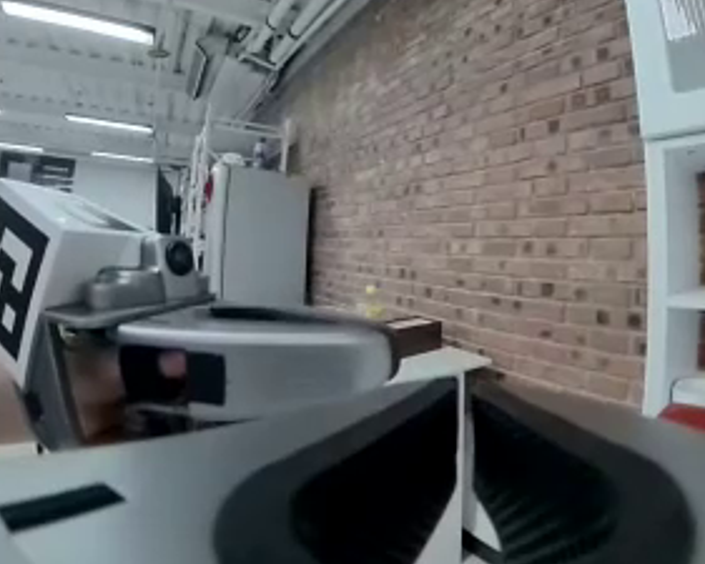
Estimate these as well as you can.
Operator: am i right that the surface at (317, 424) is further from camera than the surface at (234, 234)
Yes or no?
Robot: No.
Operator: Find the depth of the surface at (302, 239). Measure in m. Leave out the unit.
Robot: 2.33
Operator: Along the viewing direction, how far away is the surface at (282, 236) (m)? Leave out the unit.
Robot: 2.27
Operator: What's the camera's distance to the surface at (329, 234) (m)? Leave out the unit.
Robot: 2.23
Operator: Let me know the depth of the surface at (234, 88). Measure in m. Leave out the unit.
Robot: 3.54
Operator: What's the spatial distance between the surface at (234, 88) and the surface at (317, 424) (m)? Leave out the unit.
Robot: 4.10
